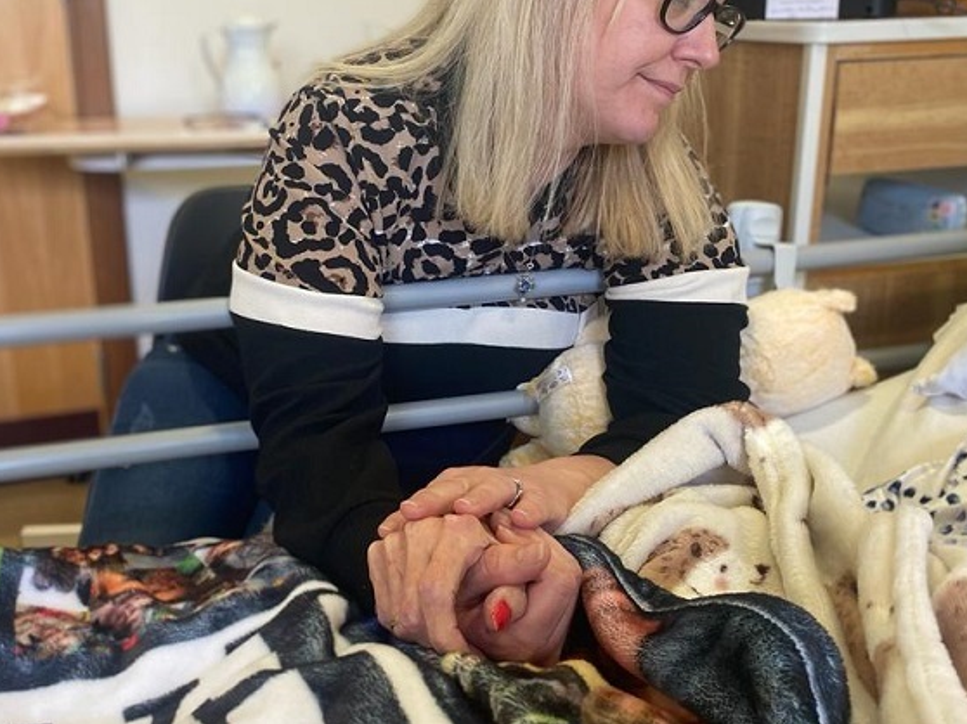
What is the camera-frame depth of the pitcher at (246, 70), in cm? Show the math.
Opposite edges: (241, 18), (241, 118)
True span parallel to the image plane ≈ 19.9 cm
Span in pixels = 118 - 18 = 100 px
Focal length ≈ 970 px
Distance = focal length · true span / span in pixels = 970 · 19.9 / 100 = 193.0 cm
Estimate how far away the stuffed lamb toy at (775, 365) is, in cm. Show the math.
Opposite edges: (513, 424), (868, 360)
True span parallel to the image plane ≈ 34.5 cm
Span in pixels = √((868 - 513)² + (424 - 360)²) = 361 px
Distance = focal length · true span / span in pixels = 970 · 34.5 / 361 = 92.7 cm
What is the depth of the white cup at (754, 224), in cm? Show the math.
Opposite edges: (729, 219), (782, 219)
True span parallel to the image plane ≈ 5.7 cm
Span in pixels = 782 - 729 = 53 px
Distance = focal length · true span / span in pixels = 970 · 5.7 / 53 = 104.3 cm
